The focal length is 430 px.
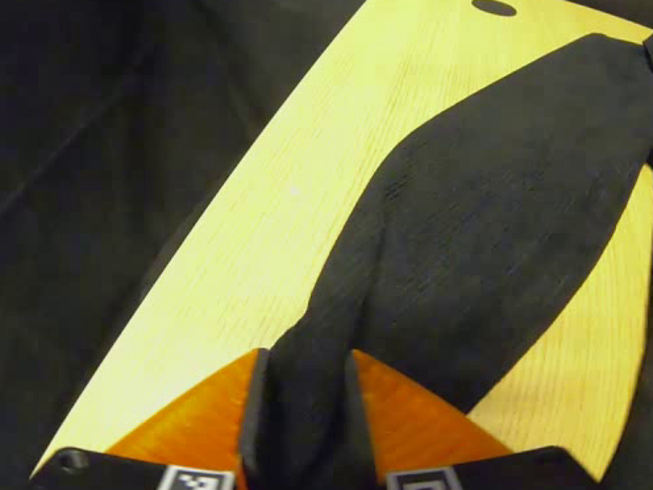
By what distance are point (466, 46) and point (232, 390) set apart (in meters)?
0.32

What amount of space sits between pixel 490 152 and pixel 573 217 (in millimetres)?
61

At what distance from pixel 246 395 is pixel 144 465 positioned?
1.70 inches

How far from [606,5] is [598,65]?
13.53 inches

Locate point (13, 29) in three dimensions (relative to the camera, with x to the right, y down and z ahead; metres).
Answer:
(-0.308, -0.224, 0.269)

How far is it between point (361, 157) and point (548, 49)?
242 mm

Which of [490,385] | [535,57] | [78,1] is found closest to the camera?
[490,385]

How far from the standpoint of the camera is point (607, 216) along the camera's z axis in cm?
18.5

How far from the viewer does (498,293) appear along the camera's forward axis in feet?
0.54

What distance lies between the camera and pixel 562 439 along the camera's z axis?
127 mm

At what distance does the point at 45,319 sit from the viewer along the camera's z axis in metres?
0.42

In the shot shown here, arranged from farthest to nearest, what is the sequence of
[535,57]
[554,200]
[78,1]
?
[78,1], [535,57], [554,200]

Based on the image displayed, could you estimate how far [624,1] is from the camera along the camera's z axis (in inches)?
16.11

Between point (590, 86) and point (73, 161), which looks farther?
point (73, 161)

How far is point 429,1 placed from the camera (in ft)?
1.16

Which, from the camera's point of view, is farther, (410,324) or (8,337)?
(8,337)

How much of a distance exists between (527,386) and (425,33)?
0.31 m

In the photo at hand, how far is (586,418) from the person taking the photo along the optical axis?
0.428ft

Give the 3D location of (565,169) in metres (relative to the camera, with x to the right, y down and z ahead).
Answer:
(0.133, -0.043, 0.201)

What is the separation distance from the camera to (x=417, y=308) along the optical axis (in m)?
0.16

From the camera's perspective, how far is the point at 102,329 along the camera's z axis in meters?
0.54

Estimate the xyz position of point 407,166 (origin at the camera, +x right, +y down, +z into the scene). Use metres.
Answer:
(0.041, -0.044, 0.203)

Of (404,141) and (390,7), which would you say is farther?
(390,7)
